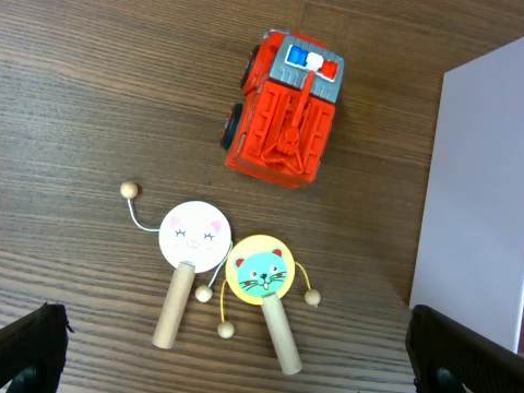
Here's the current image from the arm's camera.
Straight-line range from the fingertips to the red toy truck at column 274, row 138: 12.1 centimeters.
